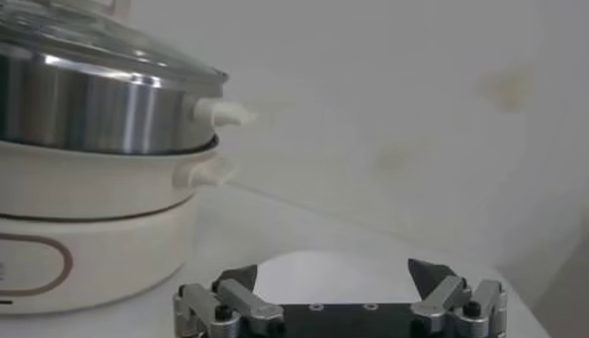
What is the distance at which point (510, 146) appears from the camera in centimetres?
66.6

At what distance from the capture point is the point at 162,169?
0.330 m

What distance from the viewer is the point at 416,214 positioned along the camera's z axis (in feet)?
2.344

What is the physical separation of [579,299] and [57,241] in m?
0.869

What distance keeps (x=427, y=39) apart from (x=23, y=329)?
0.674 metres

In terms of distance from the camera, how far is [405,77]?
676 mm

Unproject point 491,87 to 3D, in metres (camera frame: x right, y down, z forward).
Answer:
(0.351, -0.146, 0.654)

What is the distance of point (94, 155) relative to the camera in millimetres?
283

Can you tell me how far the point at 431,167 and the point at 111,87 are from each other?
57.3cm

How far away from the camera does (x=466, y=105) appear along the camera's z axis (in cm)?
66.6

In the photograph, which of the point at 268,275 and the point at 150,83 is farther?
the point at 268,275

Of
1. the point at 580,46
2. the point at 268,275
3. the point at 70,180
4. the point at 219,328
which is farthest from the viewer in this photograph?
the point at 580,46

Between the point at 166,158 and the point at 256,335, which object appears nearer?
the point at 256,335

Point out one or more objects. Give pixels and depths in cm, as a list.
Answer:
- cover [74,38]: 26.6 cm

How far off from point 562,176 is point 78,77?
755mm

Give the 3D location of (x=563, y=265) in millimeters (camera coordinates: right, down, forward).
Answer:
(522, 187, 688)

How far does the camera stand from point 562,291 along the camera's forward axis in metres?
0.698

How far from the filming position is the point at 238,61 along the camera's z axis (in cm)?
73.8
